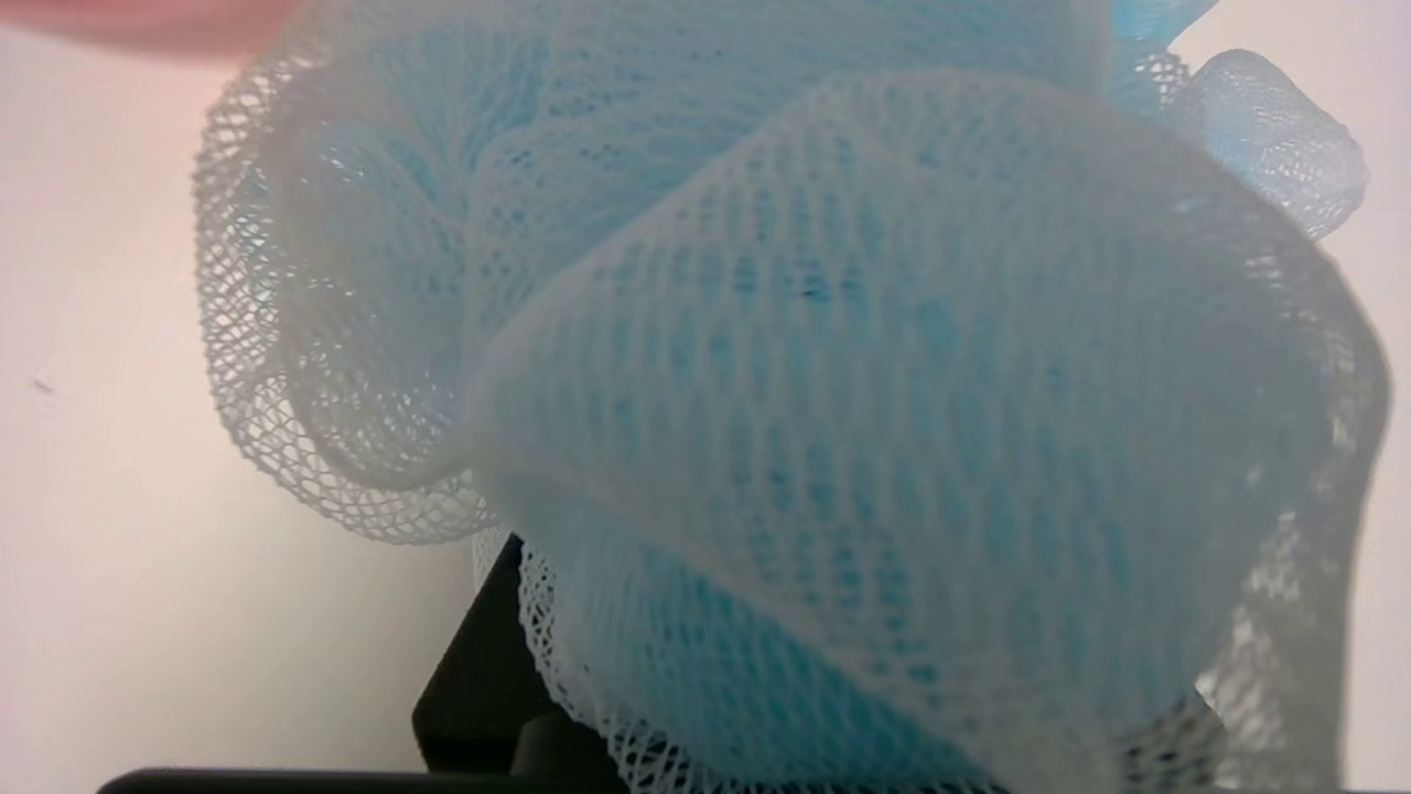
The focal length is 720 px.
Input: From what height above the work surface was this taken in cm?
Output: 21.7
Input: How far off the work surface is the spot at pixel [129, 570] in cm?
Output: 0.0
